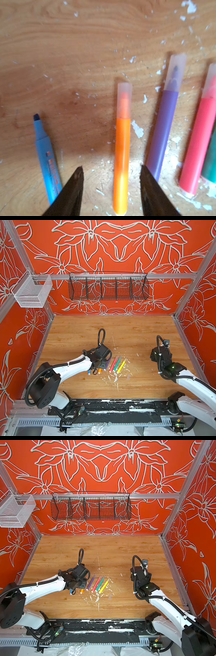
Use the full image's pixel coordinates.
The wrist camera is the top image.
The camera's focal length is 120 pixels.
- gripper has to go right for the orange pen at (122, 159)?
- yes
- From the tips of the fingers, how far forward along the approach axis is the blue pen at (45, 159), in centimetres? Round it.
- 3cm
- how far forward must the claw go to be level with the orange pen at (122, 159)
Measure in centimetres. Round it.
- 3cm
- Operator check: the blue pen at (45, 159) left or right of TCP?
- left
